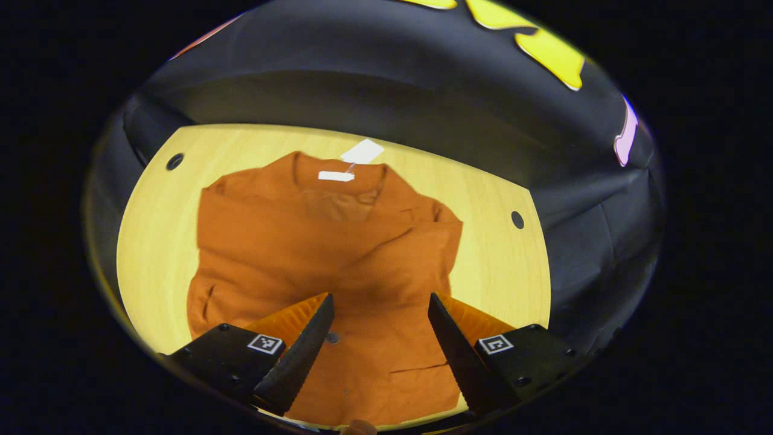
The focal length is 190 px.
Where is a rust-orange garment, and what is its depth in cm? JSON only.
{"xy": [304, 236], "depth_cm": 28.5}
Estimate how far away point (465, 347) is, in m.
0.075
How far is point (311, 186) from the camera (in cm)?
32.1
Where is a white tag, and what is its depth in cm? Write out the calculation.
Position in the image: (326, 176)
Opposite edges: (318, 175), (354, 177)
Span in pixels = sqrt((354 - 318)^2 + (177 - 175)^2) = 36 px
True span: about 6.8 cm
Depth = focal length * true span / span in pixels = 190 * 6.8 / 36 = 35.9 cm
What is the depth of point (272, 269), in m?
0.251
